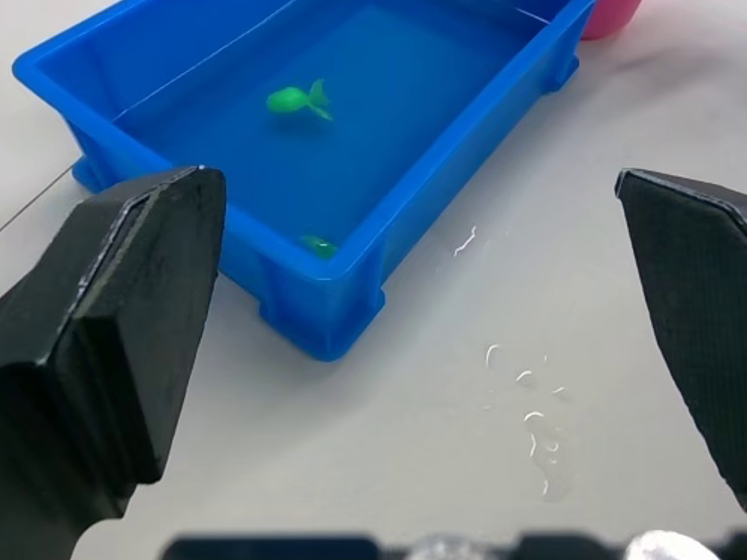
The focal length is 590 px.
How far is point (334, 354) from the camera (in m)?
0.21
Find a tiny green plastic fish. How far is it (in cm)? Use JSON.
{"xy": [289, 99], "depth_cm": 29.4}
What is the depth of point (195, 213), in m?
0.08
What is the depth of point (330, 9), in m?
0.36
